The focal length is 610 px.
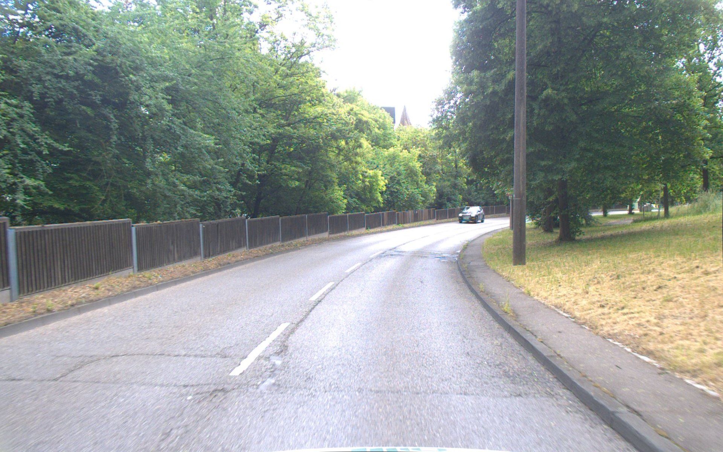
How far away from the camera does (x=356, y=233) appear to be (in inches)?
1460

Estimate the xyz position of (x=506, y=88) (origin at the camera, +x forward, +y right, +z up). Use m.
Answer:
(22.00, 5.04, 4.62)

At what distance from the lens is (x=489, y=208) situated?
75120 millimetres

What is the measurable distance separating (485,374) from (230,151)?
48.9 feet

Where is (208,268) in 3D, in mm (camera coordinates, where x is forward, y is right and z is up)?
(15940, -4176, -1153)

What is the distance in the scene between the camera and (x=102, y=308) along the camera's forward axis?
1013 centimetres

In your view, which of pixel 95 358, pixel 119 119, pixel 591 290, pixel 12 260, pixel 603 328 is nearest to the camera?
pixel 95 358

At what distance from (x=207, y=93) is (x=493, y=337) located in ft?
45.5

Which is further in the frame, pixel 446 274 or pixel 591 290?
pixel 446 274

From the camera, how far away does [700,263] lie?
11.1 meters

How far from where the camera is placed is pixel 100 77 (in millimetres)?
18090

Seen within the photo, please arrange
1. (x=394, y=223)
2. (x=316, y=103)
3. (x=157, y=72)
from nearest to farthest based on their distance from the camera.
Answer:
(x=157, y=72)
(x=316, y=103)
(x=394, y=223)

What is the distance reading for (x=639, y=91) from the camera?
912 inches

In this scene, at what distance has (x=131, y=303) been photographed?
10.8m

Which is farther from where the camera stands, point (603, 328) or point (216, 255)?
point (216, 255)

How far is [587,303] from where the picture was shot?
9.86 m

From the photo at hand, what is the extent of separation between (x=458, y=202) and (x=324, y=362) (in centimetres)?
6225

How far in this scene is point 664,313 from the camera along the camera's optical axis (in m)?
8.35

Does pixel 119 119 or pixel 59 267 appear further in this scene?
pixel 119 119

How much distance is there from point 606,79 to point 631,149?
6318mm

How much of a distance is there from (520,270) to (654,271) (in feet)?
15.2

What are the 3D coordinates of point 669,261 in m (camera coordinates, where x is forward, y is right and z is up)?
(12.30, 6.11, -0.75)

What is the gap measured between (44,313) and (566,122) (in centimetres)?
1859
